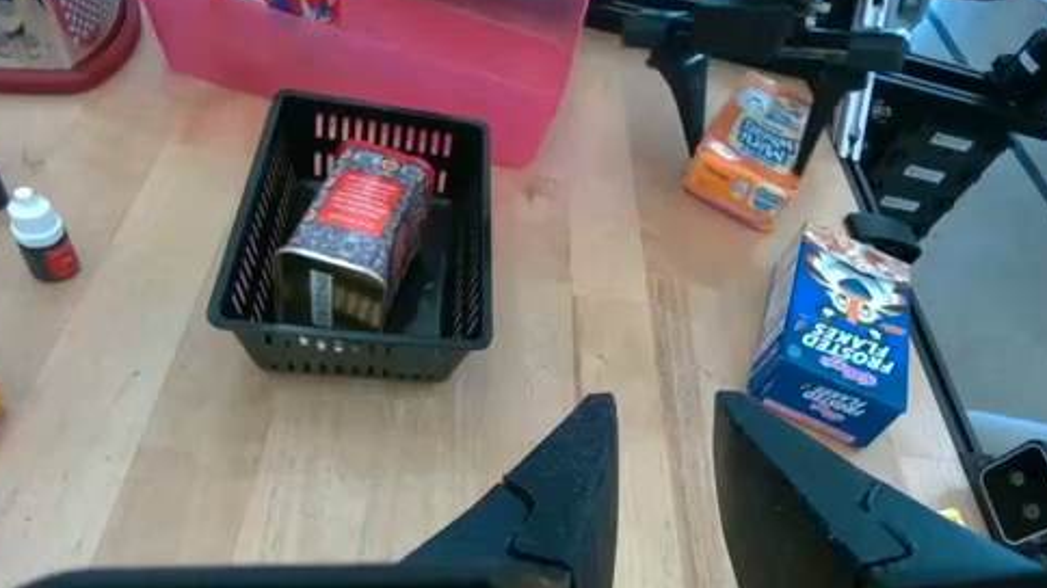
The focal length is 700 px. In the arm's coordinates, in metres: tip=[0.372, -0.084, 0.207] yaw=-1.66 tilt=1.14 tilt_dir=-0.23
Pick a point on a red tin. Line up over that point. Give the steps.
Red tin: at (353, 223)
Where the gripper would land: below the picture
Error right in the picture ≈ -0.079 m
Error up in the picture ≈ 0.168 m
Picture right, in the arm's axes = (cos(yaw), sin(yaw)) = (cos(-1.66), sin(-1.66)) = (-0.089, -0.996)
Picture up, in the arm's axes = (-sin(yaw), cos(yaw)) = (0.996, -0.089)
Move = error right * picture right + error up * picture up = -0.079 * (-0.089, -0.996) + 0.168 * (0.996, -0.089) = (0.174, 0.064) m
Target = tip + move = (0.372, -0.084) + (0.174, 0.064) = (0.546, -0.020) m
Length of the move = sqrt(0.174^2 + 0.064^2) = 0.185 m
Lined up to begin with (within 0.02 m)? 0.185 >= 0.02, so no
